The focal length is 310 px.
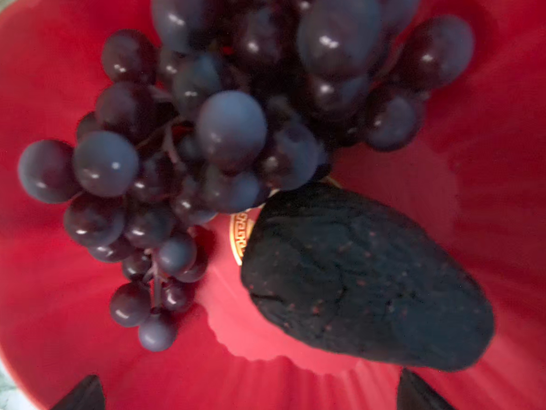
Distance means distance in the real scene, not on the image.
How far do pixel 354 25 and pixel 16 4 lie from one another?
10.8 cm

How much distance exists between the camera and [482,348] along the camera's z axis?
0.315 feet

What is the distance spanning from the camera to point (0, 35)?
0.100 meters

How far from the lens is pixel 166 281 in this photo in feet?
0.468

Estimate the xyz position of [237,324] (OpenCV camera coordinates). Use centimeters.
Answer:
(-1.8, 5.8, 15.8)

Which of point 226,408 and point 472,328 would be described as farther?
point 226,408

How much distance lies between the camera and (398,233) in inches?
3.80

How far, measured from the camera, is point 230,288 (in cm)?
15.5

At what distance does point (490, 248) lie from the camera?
0.412 ft

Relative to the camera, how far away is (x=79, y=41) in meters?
0.107

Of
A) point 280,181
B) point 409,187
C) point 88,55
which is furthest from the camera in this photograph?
point 409,187

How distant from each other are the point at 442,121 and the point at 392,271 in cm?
6.2

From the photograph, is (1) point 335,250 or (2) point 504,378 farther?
(2) point 504,378

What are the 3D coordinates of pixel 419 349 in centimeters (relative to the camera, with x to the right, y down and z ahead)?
(4.1, 3.9, 9.3)

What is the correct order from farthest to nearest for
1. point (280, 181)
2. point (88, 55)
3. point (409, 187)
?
point (409, 187)
point (88, 55)
point (280, 181)

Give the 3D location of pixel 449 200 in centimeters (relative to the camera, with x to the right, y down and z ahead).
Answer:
(7.0, -0.2, 13.1)

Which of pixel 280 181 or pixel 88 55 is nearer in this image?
pixel 280 181

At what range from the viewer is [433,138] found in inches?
4.99

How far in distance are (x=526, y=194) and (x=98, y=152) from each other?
0.139 m

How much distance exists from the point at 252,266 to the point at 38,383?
0.114 metres

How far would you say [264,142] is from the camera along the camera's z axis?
0.088 m

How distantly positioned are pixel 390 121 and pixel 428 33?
0.024m

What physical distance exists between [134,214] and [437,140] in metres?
0.116
